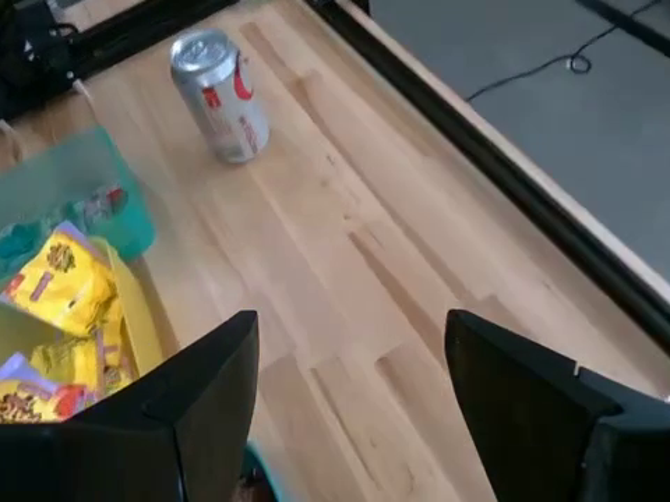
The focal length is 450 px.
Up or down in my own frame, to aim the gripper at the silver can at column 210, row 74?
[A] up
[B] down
[A] up
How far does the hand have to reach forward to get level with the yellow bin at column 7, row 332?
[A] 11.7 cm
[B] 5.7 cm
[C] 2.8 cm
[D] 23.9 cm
[D] 23.9 cm
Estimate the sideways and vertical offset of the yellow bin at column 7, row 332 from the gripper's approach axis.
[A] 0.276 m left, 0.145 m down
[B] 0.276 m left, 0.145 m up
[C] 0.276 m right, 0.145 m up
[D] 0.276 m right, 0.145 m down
[A] 0.276 m left, 0.145 m down
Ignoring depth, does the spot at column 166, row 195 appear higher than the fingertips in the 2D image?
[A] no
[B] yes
[B] yes
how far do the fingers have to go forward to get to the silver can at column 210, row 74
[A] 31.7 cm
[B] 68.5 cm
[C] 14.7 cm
[A] 31.7 cm
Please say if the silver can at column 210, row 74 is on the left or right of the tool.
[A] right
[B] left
[B] left
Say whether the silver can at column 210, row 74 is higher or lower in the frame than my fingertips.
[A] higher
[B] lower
[A] higher
